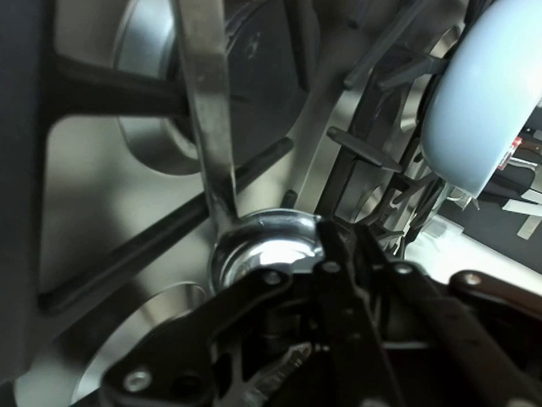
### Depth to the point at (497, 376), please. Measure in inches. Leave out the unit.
3.0

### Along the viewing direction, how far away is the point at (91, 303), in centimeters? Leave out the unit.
12.6

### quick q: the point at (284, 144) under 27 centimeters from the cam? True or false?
true

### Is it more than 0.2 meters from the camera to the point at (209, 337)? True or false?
false

